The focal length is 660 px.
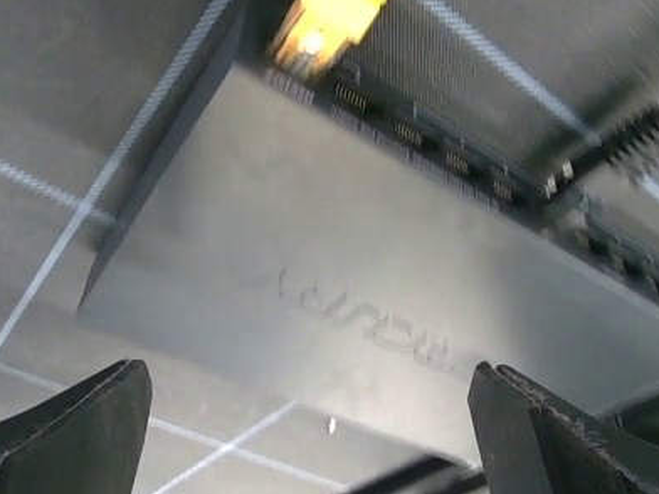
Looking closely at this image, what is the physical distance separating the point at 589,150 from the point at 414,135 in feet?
0.14

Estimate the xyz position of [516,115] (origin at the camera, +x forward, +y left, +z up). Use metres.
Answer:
(0.159, -0.045, 0.031)

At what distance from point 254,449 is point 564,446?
0.22 m

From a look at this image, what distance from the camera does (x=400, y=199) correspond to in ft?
0.48

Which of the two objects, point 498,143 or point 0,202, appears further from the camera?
point 0,202

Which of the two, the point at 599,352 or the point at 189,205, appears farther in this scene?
the point at 599,352

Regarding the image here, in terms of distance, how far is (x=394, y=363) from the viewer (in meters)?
0.19

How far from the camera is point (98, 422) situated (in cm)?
11.0

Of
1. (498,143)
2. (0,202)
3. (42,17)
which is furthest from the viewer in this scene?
(0,202)

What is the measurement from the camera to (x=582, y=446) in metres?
0.09

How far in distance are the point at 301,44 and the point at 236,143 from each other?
0.02 m

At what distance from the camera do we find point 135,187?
0.17 metres

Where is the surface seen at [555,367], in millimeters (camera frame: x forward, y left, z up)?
(192, -67, -35)

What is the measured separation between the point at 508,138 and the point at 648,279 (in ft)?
0.19

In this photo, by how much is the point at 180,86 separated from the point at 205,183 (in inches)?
1.09

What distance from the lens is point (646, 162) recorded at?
14.7 centimetres

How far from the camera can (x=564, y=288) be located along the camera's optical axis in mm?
166

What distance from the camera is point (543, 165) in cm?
17.0

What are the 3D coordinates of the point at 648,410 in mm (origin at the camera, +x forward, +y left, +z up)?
(246, -121, -62)

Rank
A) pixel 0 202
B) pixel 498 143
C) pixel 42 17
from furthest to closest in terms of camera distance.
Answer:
pixel 0 202 > pixel 498 143 > pixel 42 17

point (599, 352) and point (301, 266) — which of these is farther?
point (599, 352)

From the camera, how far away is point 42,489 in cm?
8.9

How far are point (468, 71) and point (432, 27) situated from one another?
1.4 centimetres
